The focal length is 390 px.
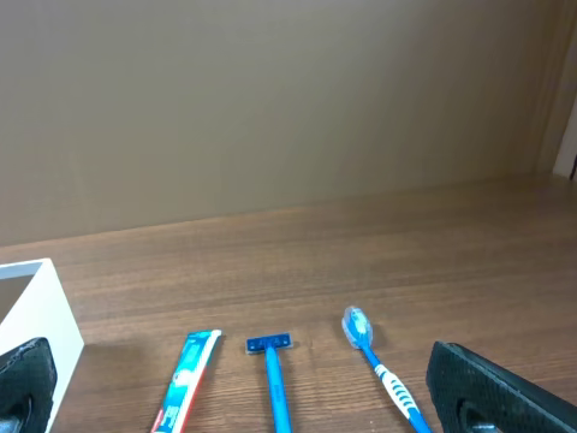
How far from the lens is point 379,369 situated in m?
0.321

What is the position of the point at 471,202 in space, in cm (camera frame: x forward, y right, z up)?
(60.2, 26.8, 2.0)

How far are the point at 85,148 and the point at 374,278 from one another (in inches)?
16.95

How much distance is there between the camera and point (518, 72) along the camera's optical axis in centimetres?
59.8

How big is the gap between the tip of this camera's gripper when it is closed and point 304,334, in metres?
0.288

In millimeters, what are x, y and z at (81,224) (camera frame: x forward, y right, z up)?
(586, -328, -12)

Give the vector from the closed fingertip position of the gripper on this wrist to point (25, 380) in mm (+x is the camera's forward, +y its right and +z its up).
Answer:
(-18, -46, 0)

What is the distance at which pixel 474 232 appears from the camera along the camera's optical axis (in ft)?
1.720

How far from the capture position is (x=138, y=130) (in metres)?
0.537

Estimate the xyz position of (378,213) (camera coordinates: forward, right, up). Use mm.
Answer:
(595, 131, 5)

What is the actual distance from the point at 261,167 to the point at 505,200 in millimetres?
363

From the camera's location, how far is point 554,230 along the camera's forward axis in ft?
1.688

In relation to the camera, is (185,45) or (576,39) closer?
(185,45)

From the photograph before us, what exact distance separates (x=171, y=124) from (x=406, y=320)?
1.296ft

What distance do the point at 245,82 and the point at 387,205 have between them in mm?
282

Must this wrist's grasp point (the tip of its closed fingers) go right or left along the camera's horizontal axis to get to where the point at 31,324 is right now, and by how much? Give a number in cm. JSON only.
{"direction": "left", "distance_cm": 18.7}

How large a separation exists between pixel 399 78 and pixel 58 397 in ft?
1.832

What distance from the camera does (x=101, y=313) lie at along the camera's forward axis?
415mm

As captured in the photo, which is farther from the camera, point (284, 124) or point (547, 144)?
point (547, 144)

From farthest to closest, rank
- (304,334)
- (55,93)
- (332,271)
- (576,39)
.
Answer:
1. (576,39)
2. (55,93)
3. (332,271)
4. (304,334)

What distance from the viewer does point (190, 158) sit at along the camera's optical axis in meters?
0.569

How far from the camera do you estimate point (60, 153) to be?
53.2cm

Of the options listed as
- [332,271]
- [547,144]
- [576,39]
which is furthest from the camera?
[547,144]

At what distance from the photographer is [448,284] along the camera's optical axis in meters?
0.429

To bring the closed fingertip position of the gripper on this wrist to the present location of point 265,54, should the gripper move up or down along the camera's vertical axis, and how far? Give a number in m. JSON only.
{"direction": "up", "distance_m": 0.252}

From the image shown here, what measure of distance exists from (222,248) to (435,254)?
269mm

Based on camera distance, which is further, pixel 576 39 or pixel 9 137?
pixel 576 39
